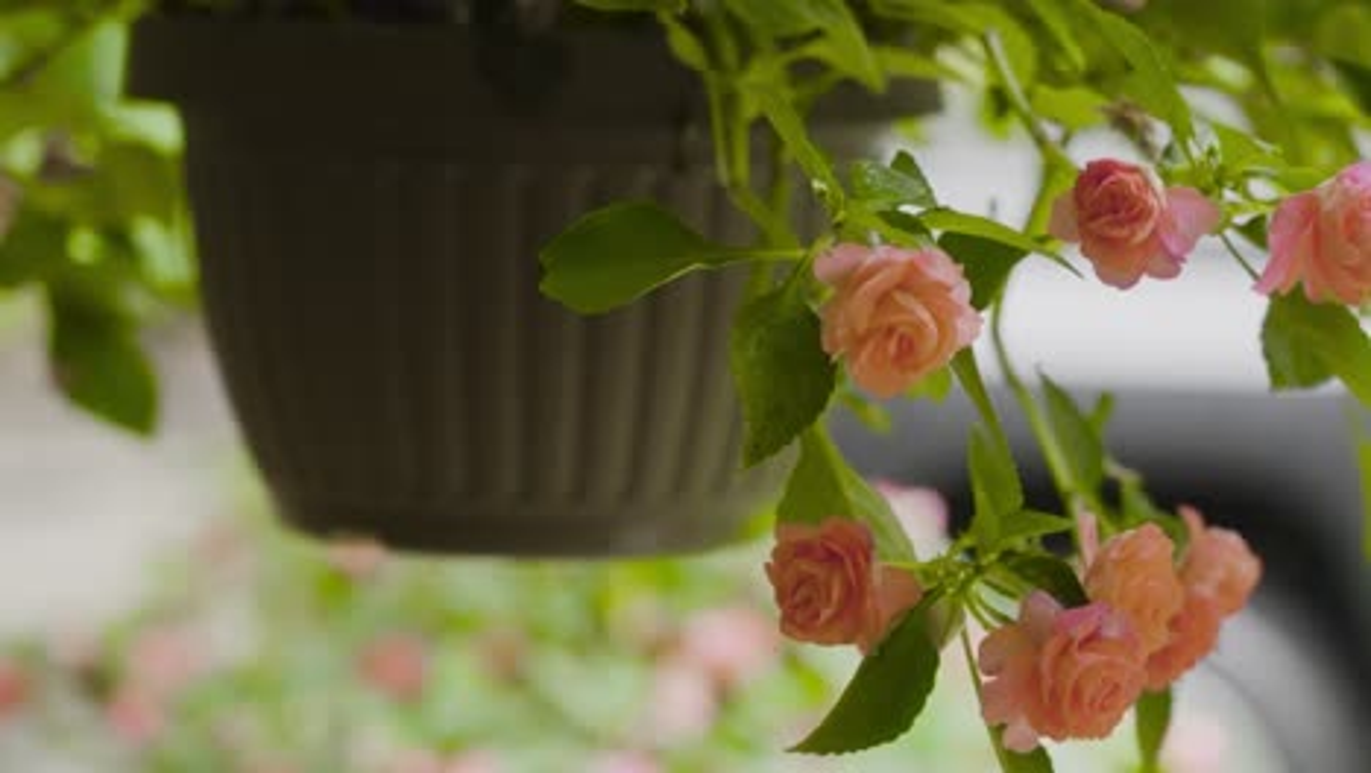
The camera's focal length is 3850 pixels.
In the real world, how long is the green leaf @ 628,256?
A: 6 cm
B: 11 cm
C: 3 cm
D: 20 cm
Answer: A
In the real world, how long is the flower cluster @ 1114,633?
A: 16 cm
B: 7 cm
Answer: B
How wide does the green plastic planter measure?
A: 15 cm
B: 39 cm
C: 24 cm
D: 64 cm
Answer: C
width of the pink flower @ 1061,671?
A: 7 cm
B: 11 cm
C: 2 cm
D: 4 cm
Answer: D
